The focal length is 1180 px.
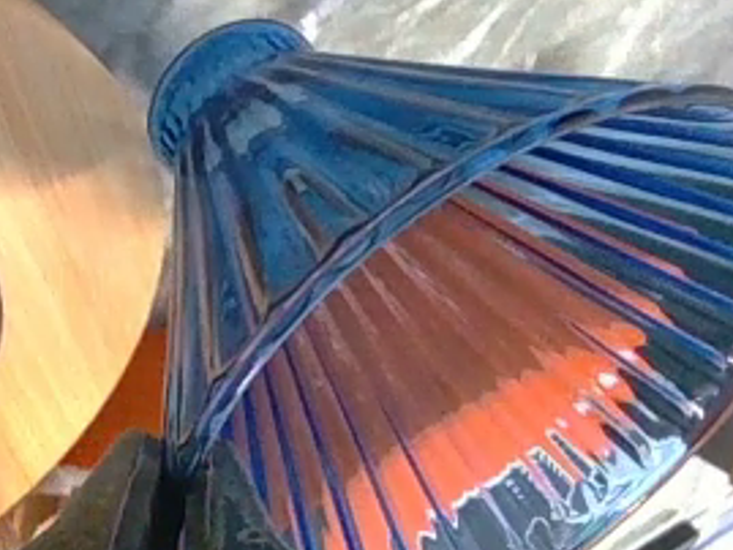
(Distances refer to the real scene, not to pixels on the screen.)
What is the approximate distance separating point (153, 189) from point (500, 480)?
69 mm

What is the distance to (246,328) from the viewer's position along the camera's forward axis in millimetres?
120

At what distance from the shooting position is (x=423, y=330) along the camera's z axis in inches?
7.04

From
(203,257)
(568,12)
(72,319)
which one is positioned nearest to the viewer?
(203,257)

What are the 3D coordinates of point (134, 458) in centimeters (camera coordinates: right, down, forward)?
(-2.5, 2.0, 12.5)

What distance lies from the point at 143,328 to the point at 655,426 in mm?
83

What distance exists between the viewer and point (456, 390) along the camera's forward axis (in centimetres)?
18.0

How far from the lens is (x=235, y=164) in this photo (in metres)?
0.15

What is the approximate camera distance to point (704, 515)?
2.285 feet

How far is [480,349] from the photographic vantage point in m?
0.18

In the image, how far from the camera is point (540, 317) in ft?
0.58

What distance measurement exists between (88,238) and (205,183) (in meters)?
0.03

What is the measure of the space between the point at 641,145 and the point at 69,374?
9.6cm

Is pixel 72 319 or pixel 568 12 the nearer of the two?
pixel 72 319

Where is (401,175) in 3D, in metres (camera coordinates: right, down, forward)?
(0.003, -0.010, 0.126)

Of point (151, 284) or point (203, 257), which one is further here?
point (151, 284)

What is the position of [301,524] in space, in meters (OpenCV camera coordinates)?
(-0.010, 0.035, 0.166)

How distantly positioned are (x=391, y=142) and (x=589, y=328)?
0.191ft

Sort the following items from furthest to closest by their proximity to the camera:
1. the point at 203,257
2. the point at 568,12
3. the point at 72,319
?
the point at 568,12 > the point at 72,319 > the point at 203,257

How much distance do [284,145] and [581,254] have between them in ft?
0.17

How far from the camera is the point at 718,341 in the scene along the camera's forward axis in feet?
0.57

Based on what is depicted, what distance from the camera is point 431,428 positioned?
0.587 ft
